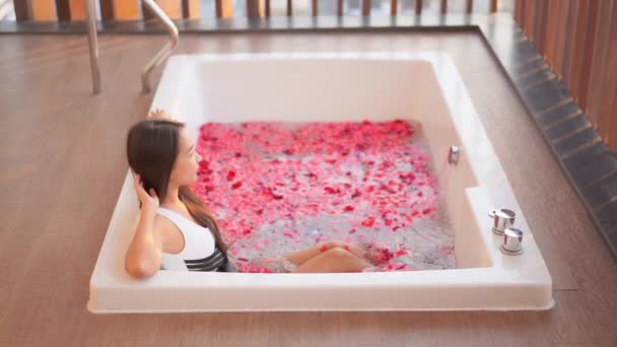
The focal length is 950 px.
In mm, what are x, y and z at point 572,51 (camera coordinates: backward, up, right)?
(-3377, 436, 943)

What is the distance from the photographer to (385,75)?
3.83 meters

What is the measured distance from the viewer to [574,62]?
129 inches

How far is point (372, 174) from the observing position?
3422 millimetres

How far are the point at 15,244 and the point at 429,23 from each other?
233 cm

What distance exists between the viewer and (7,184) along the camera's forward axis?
9.73 ft

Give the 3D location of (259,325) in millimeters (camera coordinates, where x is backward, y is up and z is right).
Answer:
(-2229, -357, -116)

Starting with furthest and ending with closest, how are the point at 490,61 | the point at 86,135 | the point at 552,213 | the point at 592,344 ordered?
the point at 490,61, the point at 86,135, the point at 552,213, the point at 592,344

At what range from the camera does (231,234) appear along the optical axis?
9.81 ft

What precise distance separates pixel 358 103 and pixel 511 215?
5.06ft

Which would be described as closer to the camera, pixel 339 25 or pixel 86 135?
pixel 86 135

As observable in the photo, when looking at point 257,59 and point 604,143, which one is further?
point 257,59

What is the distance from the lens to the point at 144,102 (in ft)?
11.7

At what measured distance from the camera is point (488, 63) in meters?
3.89

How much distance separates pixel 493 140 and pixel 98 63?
5.28ft

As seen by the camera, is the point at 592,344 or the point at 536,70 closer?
the point at 592,344

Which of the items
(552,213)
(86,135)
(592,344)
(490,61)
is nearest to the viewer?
(592,344)

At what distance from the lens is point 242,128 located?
381cm

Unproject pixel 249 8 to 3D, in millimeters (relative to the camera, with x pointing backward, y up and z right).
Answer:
(-4418, 770, -277)

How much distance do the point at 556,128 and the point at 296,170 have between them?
0.93m

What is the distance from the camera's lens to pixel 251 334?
7.21 feet

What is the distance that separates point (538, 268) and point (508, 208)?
31cm

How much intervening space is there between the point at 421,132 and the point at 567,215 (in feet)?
3.61
